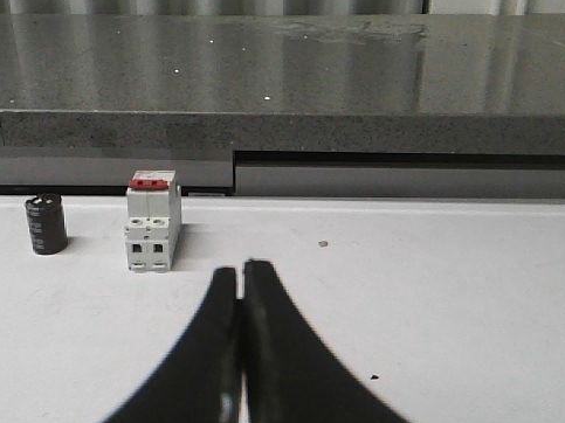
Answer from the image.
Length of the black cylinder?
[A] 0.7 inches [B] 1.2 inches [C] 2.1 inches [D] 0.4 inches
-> [C]
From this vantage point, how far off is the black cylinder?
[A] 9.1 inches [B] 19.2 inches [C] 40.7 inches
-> [B]
